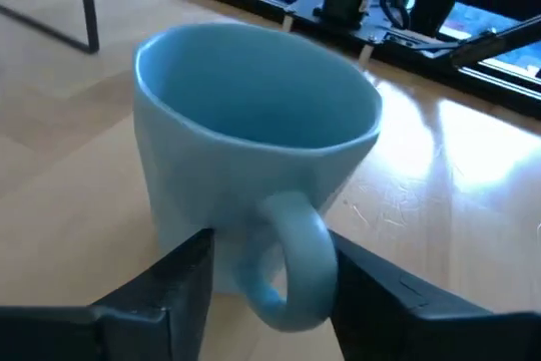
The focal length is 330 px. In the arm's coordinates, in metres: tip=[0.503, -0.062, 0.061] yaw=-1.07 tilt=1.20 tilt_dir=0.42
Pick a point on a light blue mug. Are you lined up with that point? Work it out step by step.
Light blue mug: pixel (257, 108)
Spot straight below the gripper: (260, 247)
Gap right in the image ≈ -0.002 m
Gap up in the image ≈ 0.066 m
Image right, in the arm's axes = (cos(yaw), sin(yaw)) = (cos(-1.07), sin(-1.07)) = (0.480, -0.877)
Image up, in the arm's axes = (-sin(yaw), cos(yaw)) = (0.877, 0.480)
Move = gap right * image right + gap up * image up = -0.002 * (0.480, -0.877) + 0.066 * (0.877, 0.480) = (0.057, 0.033) m
New position = tip + move = (0.503, -0.062) + (0.057, 0.033) = (0.560, -0.029) m
Distance to move = sqrt(0.057^2 + 0.033^2) = 0.066 m
Lined up (within 0.02 m)? 0.066 >= 0.02, so no
